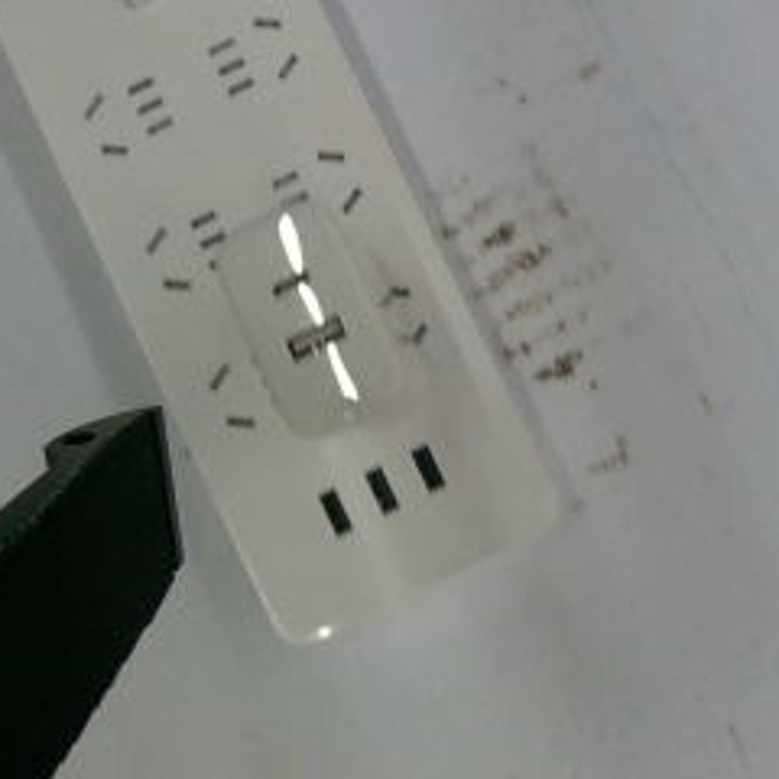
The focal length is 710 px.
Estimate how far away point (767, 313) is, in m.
0.222
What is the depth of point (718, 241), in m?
0.223
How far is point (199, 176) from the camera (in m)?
0.195
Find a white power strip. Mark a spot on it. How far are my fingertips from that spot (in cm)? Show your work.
Where the fingertips would meet: at (489, 429), depth ≈ 11.2 cm
White power strip: at (342, 407), depth ≈ 19.3 cm
Forward = object depth - fingertip depth = 19.3 - 11.2 = 8.1 cm
Right of the fingertips ≈ -3.4 cm
Down from the fingertips ≈ -0.1 cm
Distance = sqrt(forward^2 + right^2 + down^2) = sqrt(8.1^2 + (-3.4)^2 + (-0.1)^2) = 8.8 cm
